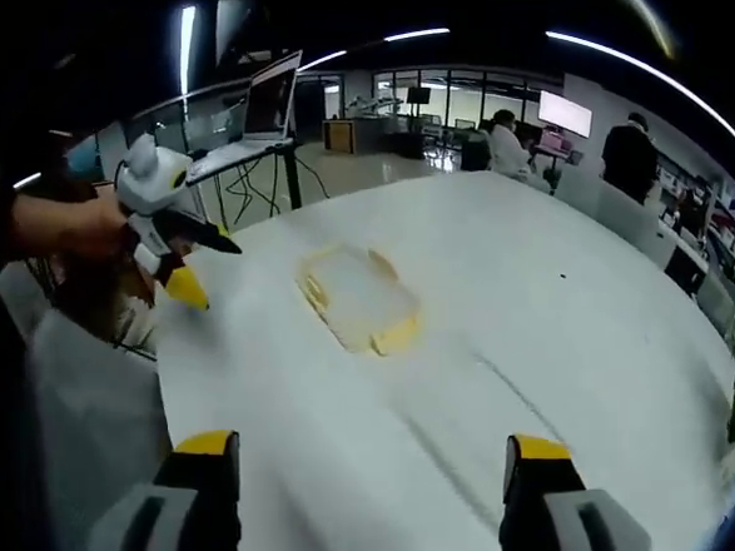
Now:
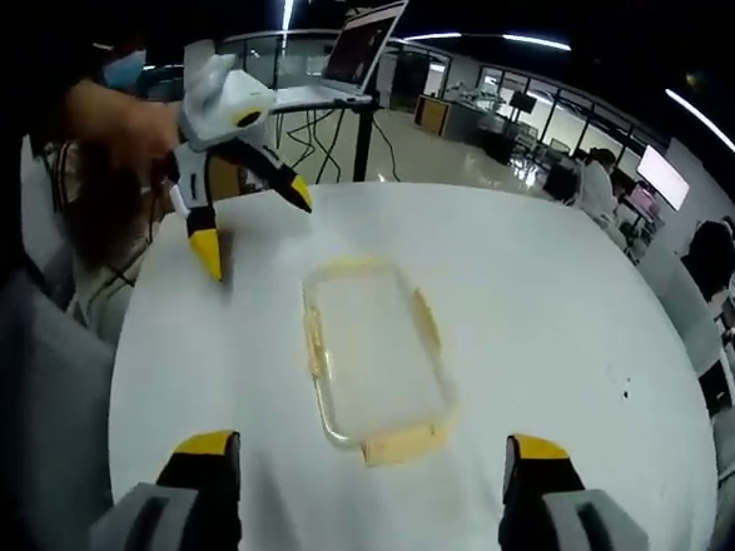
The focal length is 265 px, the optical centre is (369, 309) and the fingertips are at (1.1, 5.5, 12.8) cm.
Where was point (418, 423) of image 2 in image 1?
[401, 320]
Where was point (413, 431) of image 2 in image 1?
[400, 323]
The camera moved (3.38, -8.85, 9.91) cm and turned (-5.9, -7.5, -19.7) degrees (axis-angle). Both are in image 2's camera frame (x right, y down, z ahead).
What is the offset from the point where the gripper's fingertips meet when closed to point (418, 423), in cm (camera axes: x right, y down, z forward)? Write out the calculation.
In image 1: (401, 320)
Lens distortion: too large to triangulate
Estimated depth: about 19.2 cm
Right of the camera: about 3.8 cm
Down from the camera: about 8.9 cm
Offset = (right, down, depth) - fingertips = (3.8, 8.9, 19.2) - (1.1, 5.5, 12.8) = (2.7, 3.4, 6.4) cm
Between the fingers? no
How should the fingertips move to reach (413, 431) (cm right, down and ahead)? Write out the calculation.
In image 1: (400, 323)
Lens distortion: too large to triangulate
Estimated depth: about 18.7 cm
Right of the camera: about 3.4 cm
Down from the camera: about 9.4 cm
Offset = (right, down, depth) - fingertips = (3.4, 9.4, 18.7) - (1.1, 5.5, 12.8) = (2.3, 3.9, 5.9) cm
Between the fingers? no
